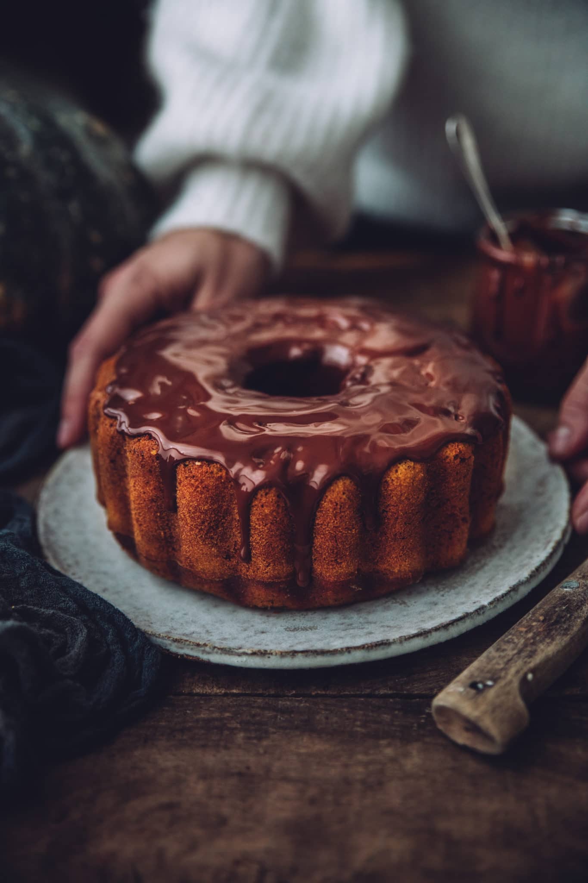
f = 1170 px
Comparing how far the spoon in jar and the chocolate glaze on cake located at (301, 397) are from the camera, the farther is the spoon in jar.
The actual distance between the spoon in jar located at (475, 174) and the chocolate glaze on cake located at (301, 397) is close to 0.237 m.
The distance from the camera to the bundt cake located at (297, 449) is 0.566 m.
The range offset of the spot at (421, 93) beyond the ceramic plate located at (334, 627) is 0.442 m.
The Euclidean distance from the spot at (4, 142) to the ceramic plate located at (334, 627) measures 0.426 m.
Relative to the camera, the spot at (228, 430) sits at a depth of 0.579 m.
The camera depth at the spot at (79, 521) is 0.656 m.
The spot at (4, 142) appears at a camera distance of 0.794 m.
